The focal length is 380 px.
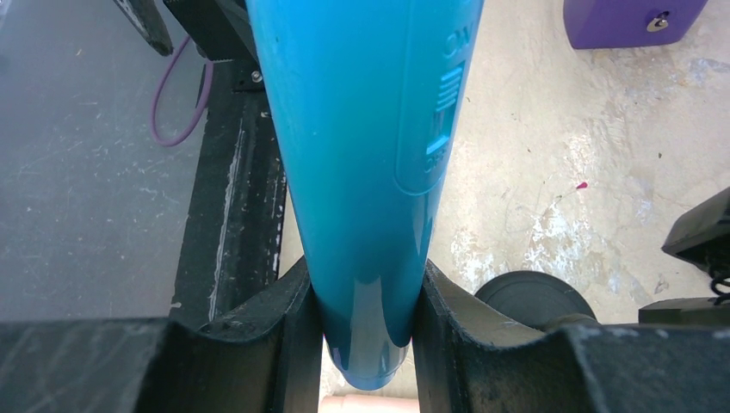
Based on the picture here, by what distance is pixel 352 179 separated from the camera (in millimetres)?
66

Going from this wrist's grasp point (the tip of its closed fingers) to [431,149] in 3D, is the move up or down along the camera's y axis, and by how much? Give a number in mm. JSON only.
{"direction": "up", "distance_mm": 37}

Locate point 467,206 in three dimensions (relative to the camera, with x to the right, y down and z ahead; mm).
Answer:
(93, -5, 365)

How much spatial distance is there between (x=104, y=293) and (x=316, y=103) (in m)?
0.460

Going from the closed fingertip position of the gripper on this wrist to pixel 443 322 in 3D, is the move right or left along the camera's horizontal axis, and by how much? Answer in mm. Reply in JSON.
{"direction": "right", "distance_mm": 18}

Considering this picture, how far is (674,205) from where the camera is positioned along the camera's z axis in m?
0.329

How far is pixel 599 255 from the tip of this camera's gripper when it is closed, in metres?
0.272

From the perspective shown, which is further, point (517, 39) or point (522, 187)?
point (517, 39)

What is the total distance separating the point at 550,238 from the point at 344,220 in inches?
12.47

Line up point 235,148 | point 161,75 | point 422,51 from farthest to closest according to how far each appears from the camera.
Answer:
point 161,75 → point 235,148 → point 422,51

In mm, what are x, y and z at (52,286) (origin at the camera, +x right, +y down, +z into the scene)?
(-363, 86, 419)

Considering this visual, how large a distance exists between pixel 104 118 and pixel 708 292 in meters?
0.679

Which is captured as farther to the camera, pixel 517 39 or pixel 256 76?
pixel 256 76

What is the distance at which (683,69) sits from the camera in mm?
365

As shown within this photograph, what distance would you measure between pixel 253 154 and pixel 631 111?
1.297 feet

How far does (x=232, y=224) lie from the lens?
0.402 meters

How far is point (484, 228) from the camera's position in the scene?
35.5 cm

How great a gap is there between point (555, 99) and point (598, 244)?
0.504 ft

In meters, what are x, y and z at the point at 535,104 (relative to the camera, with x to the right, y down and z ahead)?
(0.169, -0.110, 0.383)

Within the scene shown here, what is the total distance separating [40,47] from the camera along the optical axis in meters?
0.550

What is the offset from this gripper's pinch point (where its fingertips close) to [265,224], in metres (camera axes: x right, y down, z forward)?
(-0.111, -0.013, 0.249)

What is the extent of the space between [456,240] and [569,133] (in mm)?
155

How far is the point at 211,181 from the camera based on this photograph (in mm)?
422

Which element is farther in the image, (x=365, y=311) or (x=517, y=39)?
(x=517, y=39)

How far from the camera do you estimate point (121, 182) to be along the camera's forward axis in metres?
0.445

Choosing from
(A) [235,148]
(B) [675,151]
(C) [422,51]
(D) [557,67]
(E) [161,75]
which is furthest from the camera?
(E) [161,75]

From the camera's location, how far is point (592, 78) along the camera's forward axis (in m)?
0.380
